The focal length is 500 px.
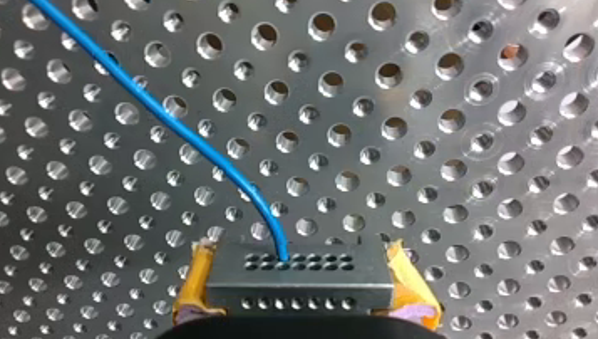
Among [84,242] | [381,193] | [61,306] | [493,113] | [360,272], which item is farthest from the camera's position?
[61,306]

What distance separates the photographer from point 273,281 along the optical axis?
0.111 meters

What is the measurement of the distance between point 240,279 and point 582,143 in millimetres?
138

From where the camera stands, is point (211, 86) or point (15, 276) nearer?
point (211, 86)

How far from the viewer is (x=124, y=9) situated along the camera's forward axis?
0.579ft

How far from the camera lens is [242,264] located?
11.8cm

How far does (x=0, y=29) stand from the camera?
0.607 feet

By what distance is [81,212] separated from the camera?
0.742 feet

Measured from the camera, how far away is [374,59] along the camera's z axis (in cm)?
17.6

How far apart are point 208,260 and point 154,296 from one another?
0.439 ft

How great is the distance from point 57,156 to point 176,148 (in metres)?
0.052

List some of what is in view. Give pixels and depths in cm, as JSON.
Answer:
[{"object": "connector", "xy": [300, 271], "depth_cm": 11.5}]

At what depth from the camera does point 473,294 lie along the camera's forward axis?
220 millimetres

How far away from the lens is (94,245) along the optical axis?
0.235 meters

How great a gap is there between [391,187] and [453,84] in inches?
1.79

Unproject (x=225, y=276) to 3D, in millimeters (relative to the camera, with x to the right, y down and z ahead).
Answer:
(-17, 24, 113)

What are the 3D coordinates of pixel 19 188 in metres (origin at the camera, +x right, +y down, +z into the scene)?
(-0.123, 0.008, 0.220)
